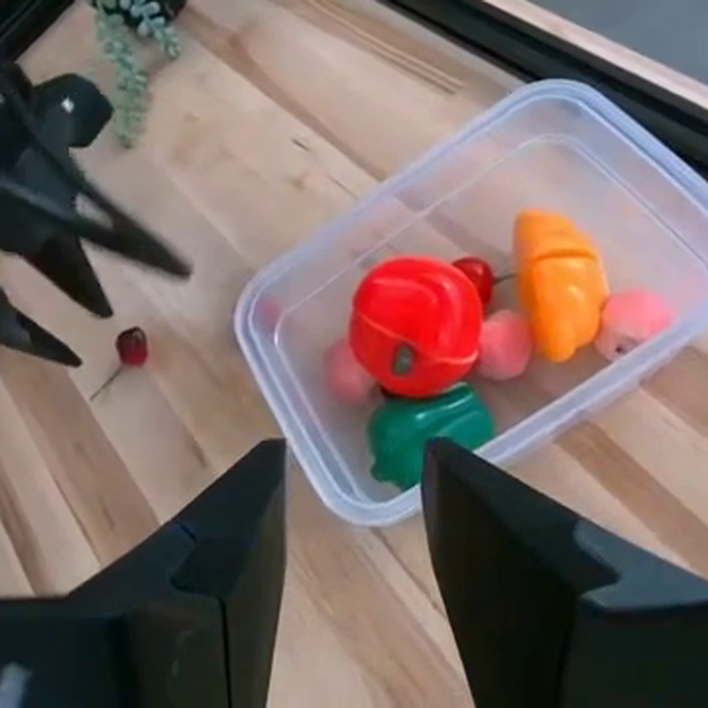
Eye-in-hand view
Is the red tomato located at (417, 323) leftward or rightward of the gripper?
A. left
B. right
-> B. right
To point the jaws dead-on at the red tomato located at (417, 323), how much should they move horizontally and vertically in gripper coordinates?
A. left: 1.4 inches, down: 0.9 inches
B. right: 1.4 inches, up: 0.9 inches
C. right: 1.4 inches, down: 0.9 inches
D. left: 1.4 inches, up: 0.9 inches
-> C. right: 1.4 inches, down: 0.9 inches
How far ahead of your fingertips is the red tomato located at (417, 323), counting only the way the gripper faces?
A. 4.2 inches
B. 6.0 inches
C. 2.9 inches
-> B. 6.0 inches
